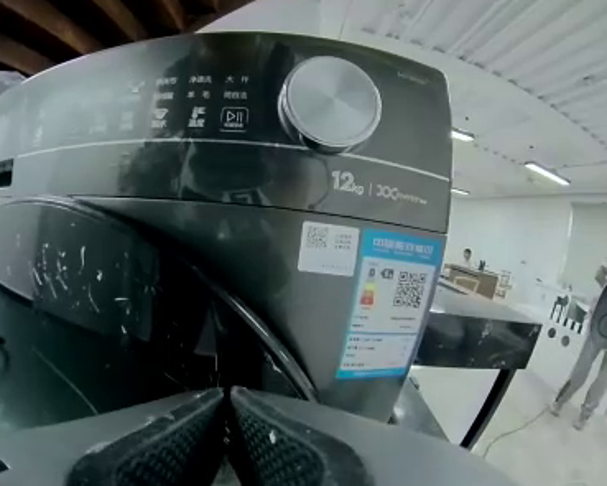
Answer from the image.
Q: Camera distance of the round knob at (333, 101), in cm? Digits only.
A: 14.5
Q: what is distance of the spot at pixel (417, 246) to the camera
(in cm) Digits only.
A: 17.5
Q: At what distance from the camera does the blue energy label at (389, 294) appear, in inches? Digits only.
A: 6.8
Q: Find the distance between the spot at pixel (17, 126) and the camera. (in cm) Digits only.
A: 12.9
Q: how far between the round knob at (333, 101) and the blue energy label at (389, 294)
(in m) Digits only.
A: 0.126
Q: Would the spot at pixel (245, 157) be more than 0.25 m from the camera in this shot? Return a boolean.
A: false
